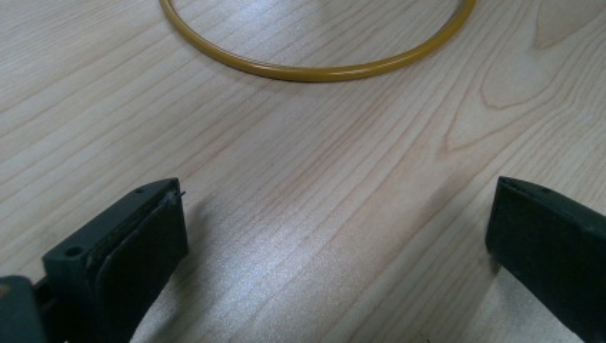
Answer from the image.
(1) Q: distance between the surface at (x=380, y=25) and the surface at (x=86, y=26)?
1: 3.6 cm 2: 6.9 cm 3: 13.4 cm
Solution: 3
(2) Quick one: depth of the surface at (x=86, y=26)?
1: 23.3 cm 2: 8.4 cm 3: 38.7 cm 4: 14.0 cm
Solution: 4
(3) Estimate the distance between the camera and the surface at (x=516, y=139).
1: 3.6 cm 2: 11.2 cm 3: 6.4 cm
Solution: 2
(4) depth from camera for the surface at (x=558, y=30)
1: 13.6 cm 2: 21.7 cm
Solution: 1
(5) Determine the distance from the surface at (x=558, y=30) to the surface at (x=486, y=26).
1: 3.1 cm 2: 6.7 cm
Solution: 1
(6) How far back from the lens is the surface at (x=50, y=137)?
1: 16.5 cm 2: 11.5 cm
Solution: 2
(7) How far is the surface at (x=419, y=329) from where the picture was taken?
1: 18.0 cm 2: 8.7 cm
Solution: 2
(8) Check whether the distance from the camera to the surface at (x=380, y=25) exceeds 8 cm.
1: Yes 2: No
Solution: 1
